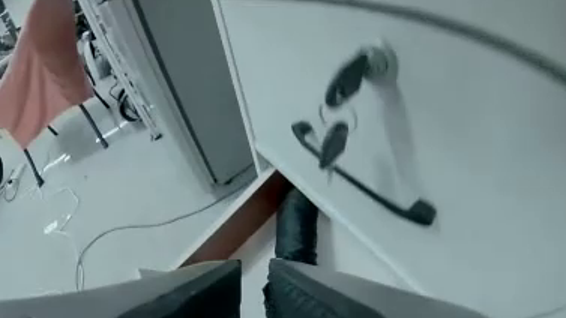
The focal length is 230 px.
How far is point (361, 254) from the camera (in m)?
0.31
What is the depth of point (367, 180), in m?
0.15
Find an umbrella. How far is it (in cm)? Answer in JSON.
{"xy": [298, 227], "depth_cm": 32.2}
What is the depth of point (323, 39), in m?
0.12
